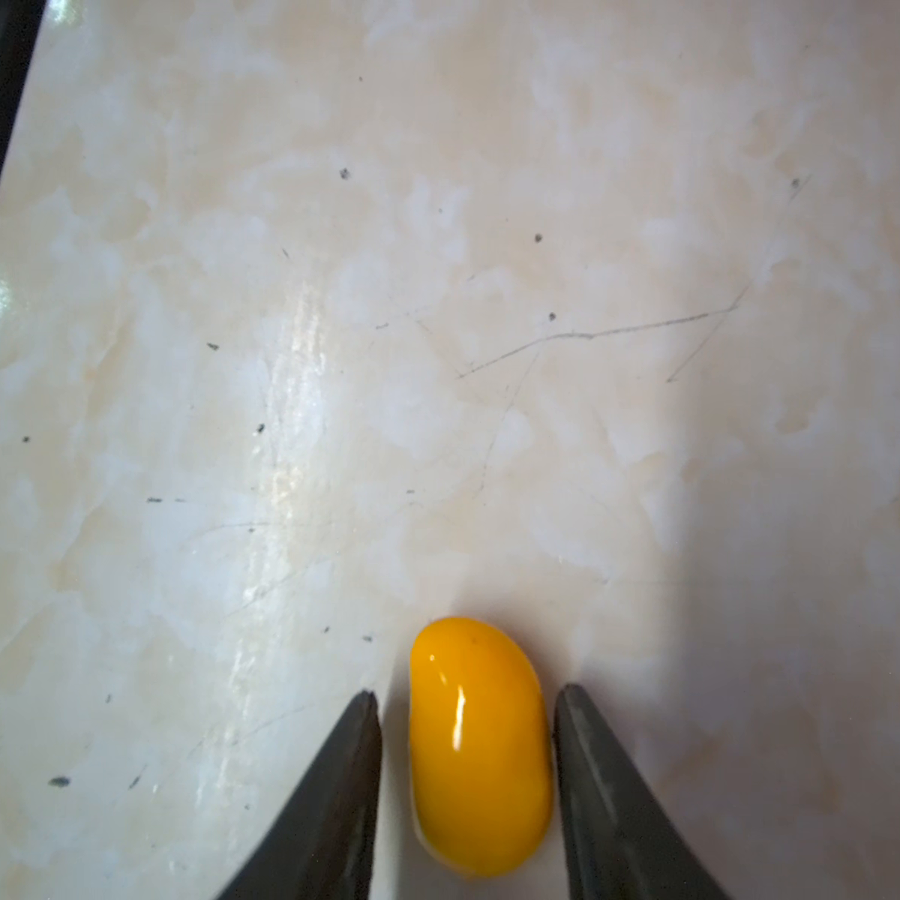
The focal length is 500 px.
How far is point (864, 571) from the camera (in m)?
0.103
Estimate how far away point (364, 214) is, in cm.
11.8
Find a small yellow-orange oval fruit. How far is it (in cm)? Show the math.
Location: (479, 739)
Edges: (410, 751), (549, 740)
Size in pixels = √((549 - 410)² + (751 - 740)²) = 139 px
True size ≈ 2.4 cm
Depth = focal length · true size / size in pixels = 500 · 2.4 / 139 = 8.6 cm
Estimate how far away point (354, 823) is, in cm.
7.5
